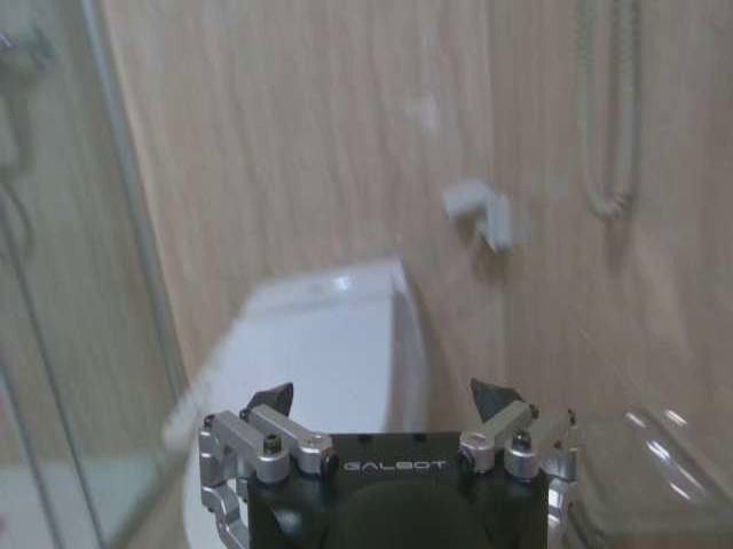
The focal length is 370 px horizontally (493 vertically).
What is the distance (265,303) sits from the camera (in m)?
0.88

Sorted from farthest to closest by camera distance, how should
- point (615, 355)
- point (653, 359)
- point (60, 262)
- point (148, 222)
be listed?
point (148, 222)
point (60, 262)
point (615, 355)
point (653, 359)

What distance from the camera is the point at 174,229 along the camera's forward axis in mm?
1151

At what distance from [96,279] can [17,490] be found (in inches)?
16.08

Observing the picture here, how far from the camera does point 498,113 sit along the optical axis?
910 mm

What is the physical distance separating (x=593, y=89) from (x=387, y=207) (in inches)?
28.62

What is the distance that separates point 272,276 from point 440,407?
0.60 m

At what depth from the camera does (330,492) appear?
4.46 inches

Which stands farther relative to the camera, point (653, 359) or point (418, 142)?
point (418, 142)

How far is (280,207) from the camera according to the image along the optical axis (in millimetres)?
1105

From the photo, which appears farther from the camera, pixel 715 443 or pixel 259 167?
pixel 259 167

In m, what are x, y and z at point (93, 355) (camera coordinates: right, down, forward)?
(-0.742, 0.155, 0.992)

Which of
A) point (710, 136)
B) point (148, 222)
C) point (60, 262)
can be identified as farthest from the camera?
point (148, 222)

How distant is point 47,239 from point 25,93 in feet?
0.88

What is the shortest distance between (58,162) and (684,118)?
123.4 centimetres

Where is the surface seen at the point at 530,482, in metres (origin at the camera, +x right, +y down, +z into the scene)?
(0.054, 0.050, 0.121)

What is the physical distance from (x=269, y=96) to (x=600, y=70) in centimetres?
89.1

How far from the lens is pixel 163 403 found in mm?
1195

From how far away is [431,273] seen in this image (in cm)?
108.5

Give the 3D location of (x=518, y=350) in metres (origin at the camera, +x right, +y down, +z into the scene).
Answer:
(0.359, 0.129, 0.884)

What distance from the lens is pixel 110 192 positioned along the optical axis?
1.08m

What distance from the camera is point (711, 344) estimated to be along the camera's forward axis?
0.913 feet

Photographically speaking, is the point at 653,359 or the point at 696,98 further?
the point at 653,359
